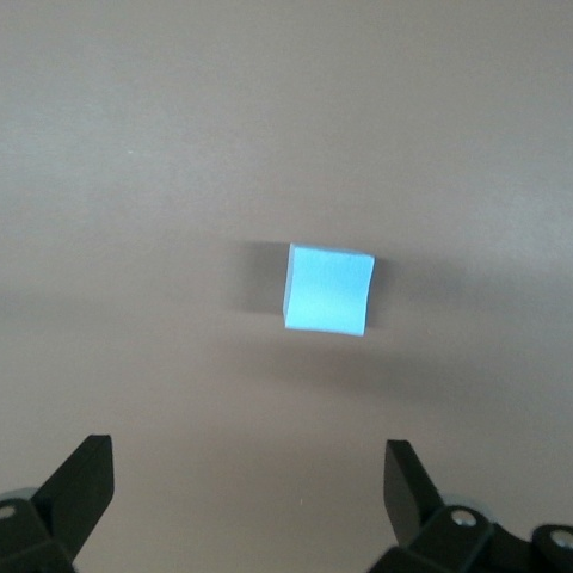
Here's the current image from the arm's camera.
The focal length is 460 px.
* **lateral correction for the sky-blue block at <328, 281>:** right
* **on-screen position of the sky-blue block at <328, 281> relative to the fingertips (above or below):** above
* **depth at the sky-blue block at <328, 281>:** 33.9 cm
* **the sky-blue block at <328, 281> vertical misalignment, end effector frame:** 5.4 cm up
